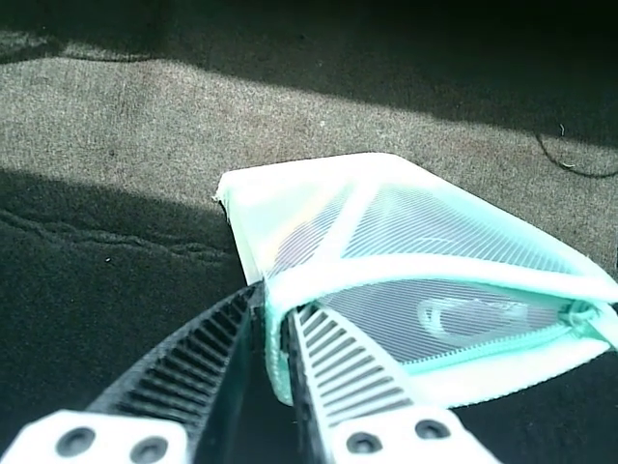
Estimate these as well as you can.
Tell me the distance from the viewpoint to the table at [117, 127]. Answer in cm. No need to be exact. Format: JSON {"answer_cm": 24}
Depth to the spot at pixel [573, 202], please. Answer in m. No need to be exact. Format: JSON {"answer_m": 0.25}
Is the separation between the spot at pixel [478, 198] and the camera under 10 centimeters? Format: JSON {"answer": false}
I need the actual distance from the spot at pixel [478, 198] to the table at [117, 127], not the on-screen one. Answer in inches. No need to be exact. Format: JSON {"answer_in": 8}
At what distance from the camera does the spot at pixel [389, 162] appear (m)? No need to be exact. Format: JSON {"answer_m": 0.24}
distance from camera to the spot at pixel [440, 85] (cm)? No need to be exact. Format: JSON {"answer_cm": 24}
